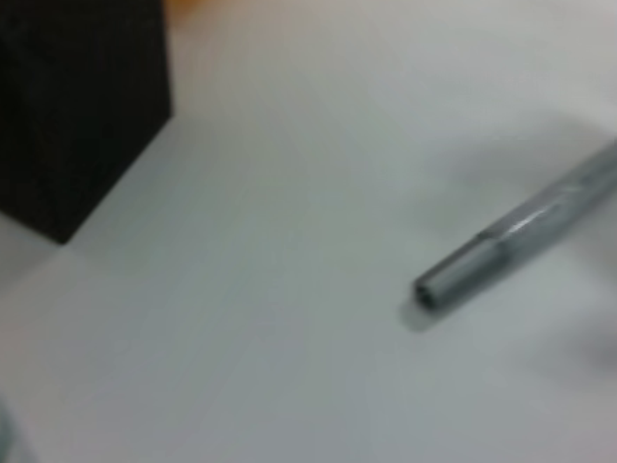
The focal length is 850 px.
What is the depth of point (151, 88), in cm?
29.3
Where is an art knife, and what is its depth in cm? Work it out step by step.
Position in the image: (543, 221)
Edge pixels: (528, 200), (555, 240)
Size in pixels = √((555 − 528)² + (240 − 200)²) = 48 px
True size ≈ 1.7 cm
Depth = focal length × true size ÷ size in pixels = 850 × 1.7 ÷ 48 = 30.1 cm
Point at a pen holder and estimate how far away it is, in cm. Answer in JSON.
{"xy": [20, 76], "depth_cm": 22.1}
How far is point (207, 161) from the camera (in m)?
0.309
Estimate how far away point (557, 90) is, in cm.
33.3
